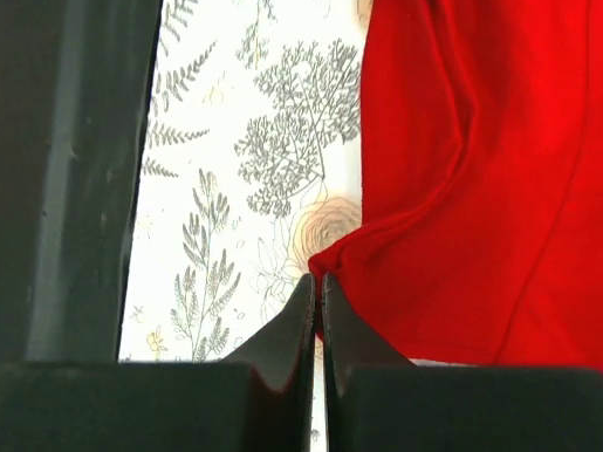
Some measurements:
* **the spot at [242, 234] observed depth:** 222mm.
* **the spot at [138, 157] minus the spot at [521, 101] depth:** 79mm.
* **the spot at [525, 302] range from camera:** 171mm.
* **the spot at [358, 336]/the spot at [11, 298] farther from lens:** The spot at [11, 298].
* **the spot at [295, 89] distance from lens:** 210mm.
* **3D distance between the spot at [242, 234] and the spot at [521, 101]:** 133mm.
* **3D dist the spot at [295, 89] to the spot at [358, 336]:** 146mm.
